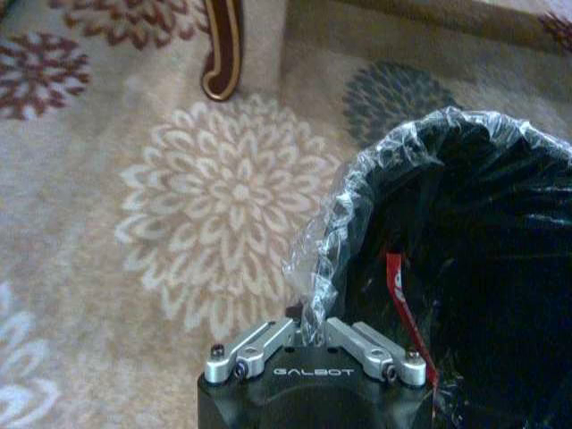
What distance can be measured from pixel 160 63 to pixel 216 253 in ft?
1.344

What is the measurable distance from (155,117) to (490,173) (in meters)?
0.611

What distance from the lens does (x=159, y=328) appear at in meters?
0.447

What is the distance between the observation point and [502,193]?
22.2 cm

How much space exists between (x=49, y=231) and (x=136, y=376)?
25.0cm

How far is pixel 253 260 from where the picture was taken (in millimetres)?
517

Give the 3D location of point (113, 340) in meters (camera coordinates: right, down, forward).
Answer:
(-0.266, 0.141, 0.430)

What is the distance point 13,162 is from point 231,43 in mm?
434

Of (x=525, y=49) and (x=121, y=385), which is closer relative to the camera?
(x=121, y=385)

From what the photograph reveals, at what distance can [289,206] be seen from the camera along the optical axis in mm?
575

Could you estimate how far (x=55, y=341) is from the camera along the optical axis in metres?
0.418

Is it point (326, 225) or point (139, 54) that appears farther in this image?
point (139, 54)

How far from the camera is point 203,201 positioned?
55.1 cm

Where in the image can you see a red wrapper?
(395, 280)

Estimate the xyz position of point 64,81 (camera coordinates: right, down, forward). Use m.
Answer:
(-0.486, -0.217, 0.619)

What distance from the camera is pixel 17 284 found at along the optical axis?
1.448ft

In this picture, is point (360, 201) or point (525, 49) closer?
point (360, 201)

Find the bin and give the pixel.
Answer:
(483,251)

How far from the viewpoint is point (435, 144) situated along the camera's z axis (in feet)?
0.666
